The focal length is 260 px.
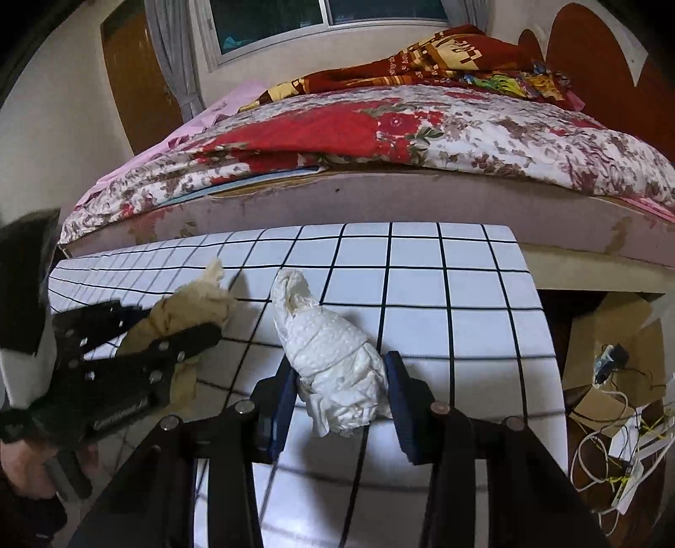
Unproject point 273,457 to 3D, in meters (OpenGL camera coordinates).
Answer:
(-0.020, -0.049, -0.064)

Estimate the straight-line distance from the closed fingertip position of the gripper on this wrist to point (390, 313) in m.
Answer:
0.058

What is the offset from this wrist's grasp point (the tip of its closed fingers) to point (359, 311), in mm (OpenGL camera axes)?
(13, 22, -48)

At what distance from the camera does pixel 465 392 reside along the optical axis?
125mm

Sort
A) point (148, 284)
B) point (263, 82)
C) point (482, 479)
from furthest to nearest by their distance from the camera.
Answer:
point (263, 82), point (148, 284), point (482, 479)

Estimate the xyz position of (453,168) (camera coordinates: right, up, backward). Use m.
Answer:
(0.121, 0.131, -0.235)

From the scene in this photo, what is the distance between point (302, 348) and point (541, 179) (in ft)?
1.006

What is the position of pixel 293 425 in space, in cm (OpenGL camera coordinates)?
(-2.6, -7.6, -13.1)

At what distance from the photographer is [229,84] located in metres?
1.241

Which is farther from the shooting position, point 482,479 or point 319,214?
point 319,214

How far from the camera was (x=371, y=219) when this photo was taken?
0.298 meters

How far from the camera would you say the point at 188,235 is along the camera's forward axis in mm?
374

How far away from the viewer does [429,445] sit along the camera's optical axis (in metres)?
0.063

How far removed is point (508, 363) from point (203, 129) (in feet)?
3.298

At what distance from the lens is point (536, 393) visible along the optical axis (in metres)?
0.111

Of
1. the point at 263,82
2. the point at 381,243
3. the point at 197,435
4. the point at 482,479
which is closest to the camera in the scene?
the point at 197,435

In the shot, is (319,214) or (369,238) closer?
(369,238)

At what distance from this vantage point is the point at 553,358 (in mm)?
120

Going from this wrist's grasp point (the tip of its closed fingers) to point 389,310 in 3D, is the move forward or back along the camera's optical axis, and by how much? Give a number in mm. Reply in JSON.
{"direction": "forward", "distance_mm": 44}

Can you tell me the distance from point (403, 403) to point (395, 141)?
256 mm

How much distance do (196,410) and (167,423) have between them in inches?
3.94

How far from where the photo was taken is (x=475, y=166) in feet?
0.739

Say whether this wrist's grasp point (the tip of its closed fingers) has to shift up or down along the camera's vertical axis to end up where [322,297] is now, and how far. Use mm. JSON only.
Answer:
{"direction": "up", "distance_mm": 32}

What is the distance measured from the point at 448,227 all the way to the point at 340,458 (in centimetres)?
20.7

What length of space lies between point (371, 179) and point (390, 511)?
0.291 metres

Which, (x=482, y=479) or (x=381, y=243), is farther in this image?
(x=381, y=243)

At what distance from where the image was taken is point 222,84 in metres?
1.238
